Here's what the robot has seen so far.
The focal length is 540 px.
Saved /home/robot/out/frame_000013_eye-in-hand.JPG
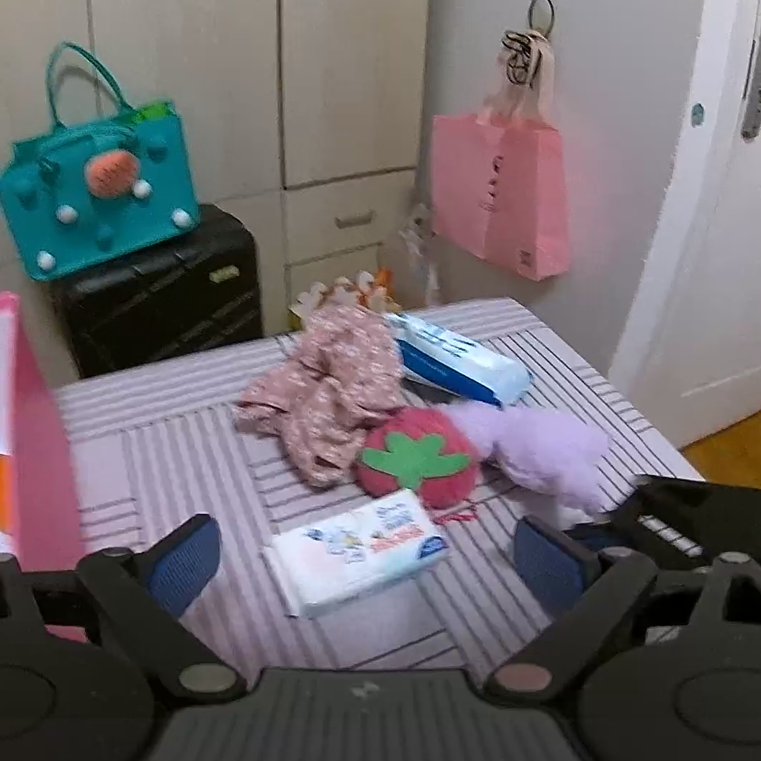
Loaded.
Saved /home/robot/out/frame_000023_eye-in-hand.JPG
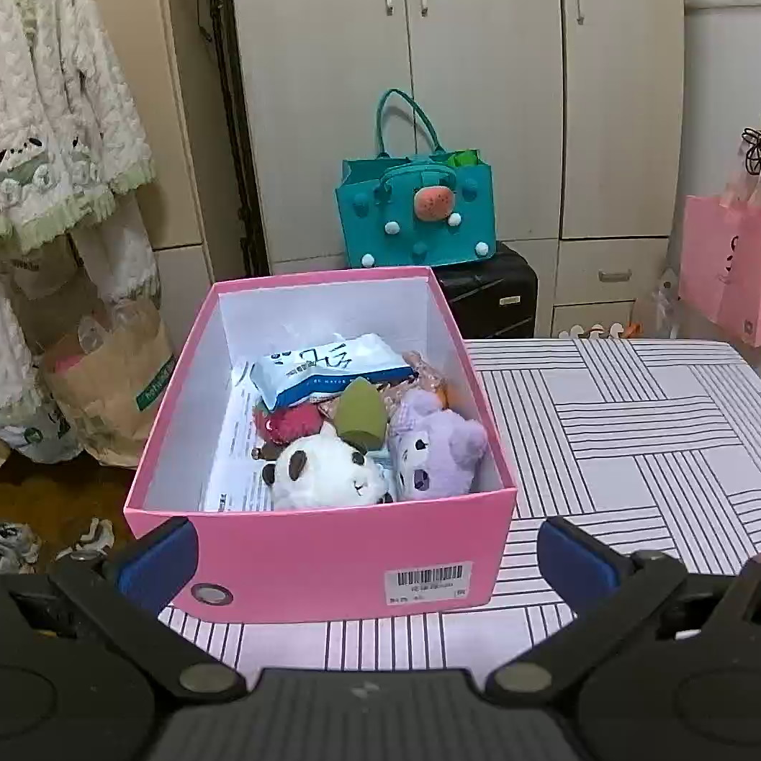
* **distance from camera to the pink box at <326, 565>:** 28 centimeters
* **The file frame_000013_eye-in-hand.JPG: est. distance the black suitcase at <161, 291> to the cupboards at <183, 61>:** 43 centimeters
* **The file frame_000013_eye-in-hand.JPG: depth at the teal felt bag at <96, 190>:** 67 centimeters
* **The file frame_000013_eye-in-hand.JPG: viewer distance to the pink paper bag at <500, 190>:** 89 centimeters
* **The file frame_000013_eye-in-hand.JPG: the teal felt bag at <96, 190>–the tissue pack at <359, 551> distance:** 67 centimeters
